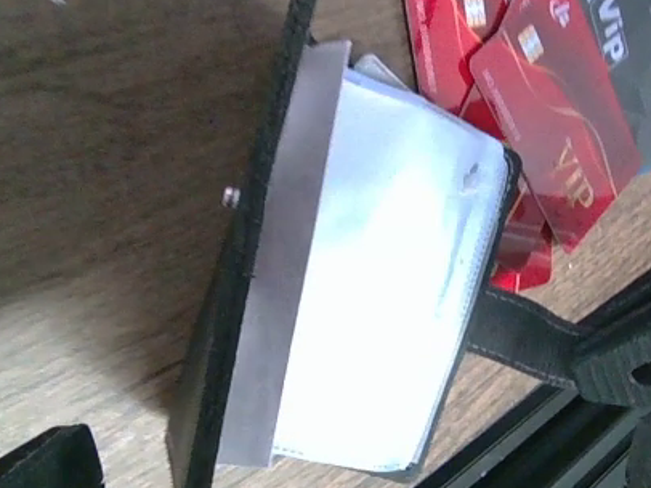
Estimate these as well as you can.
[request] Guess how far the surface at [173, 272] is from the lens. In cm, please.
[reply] Roughly 15.8 cm.
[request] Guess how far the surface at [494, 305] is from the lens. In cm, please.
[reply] Roughly 18.4 cm.
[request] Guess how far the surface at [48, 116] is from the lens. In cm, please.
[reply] Roughly 13.8 cm.
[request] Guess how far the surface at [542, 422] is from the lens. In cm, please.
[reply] Roughly 25.3 cm.
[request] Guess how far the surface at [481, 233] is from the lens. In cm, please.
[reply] Roughly 17.2 cm.
